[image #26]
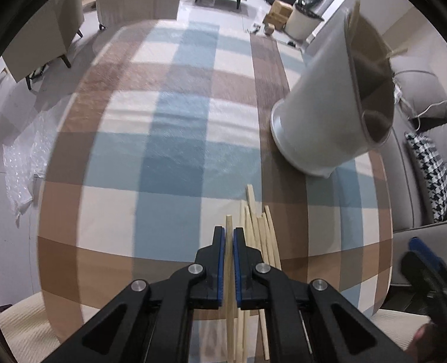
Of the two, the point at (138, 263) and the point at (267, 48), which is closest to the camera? The point at (138, 263).
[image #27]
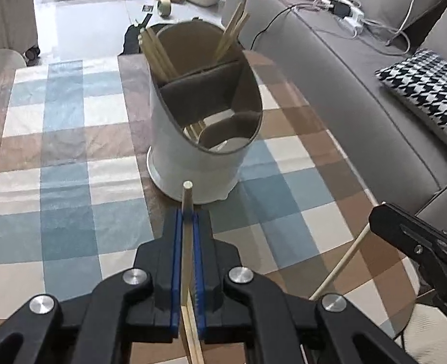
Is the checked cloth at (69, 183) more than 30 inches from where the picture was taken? No.
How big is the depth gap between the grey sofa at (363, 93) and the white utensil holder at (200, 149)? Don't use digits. Fifteen inches.
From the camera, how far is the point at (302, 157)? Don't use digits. Eighteen inches.
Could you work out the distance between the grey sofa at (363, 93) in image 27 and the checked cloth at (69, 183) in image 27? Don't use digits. Twenty-six inches.
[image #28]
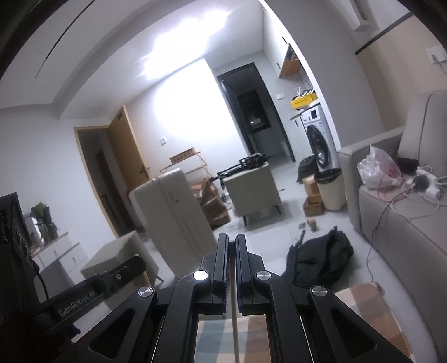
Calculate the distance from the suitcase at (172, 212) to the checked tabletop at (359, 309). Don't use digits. Thirty-two inches.
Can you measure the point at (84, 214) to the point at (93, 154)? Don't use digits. Eighty-six inches.
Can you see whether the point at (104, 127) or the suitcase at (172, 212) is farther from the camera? The point at (104, 127).
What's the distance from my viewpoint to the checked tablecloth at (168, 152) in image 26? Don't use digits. Eight inches.
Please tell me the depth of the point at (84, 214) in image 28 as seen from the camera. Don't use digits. Seventy-one inches.
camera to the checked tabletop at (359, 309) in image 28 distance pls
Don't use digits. Nine inches.
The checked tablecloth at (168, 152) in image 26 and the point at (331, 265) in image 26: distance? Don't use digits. Eleven inches.
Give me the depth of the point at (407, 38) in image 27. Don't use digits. Thirty-one inches.
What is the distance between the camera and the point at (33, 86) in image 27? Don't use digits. Sixteen inches.
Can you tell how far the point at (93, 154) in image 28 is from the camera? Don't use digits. One hundred thirty-one inches.
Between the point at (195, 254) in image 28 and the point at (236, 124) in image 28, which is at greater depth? The point at (236, 124) in image 28.
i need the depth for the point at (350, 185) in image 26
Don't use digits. Eleven inches.
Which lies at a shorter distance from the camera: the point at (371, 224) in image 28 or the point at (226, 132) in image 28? The point at (371, 224) in image 28.
